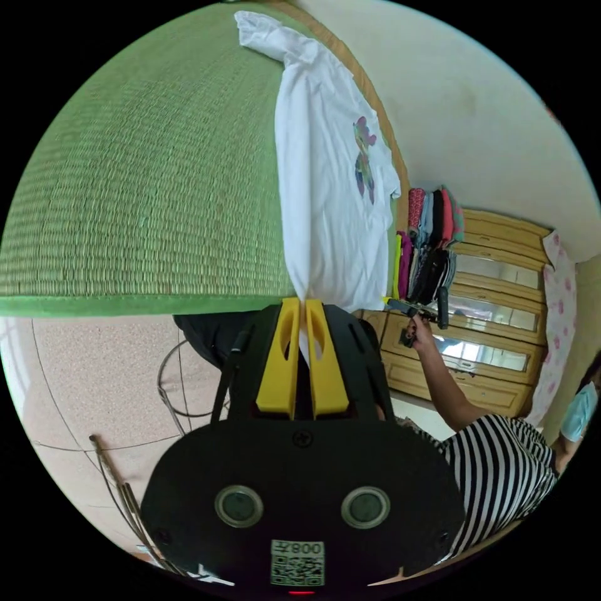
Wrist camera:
Input: At what distance from the camera does the surface at 158,343 appear, in inches? No need to be exact. Spell it out.
Output: Twenty-two inches
Input: Now determine: the surface at 268,459 or the surface at 425,245, which is farther from the camera?
Output: The surface at 425,245
Input: Which is the far one, the surface at 280,447 or the surface at 177,358?
Output: The surface at 177,358
Input: Depth reading at the surface at 330,439, in inches? No need to be exact. Spell it out.
Output: Two inches
Input: Not the pixel distance, the real one: how far is the surface at 177,358 from the surface at 268,459, in inches? No need to be exact. Spell it out.
Output: Thirty-three inches
Input: Find the distance between the surface at 425,245 and the surface at 158,343. Report lengths in inches. No need to be exact. Spell it out.
Output: Sixty-three inches
Input: How far off is the surface at 350,373 from whoever took this picture, in inches? No need to be exact. Spell it out.
Output: Three inches
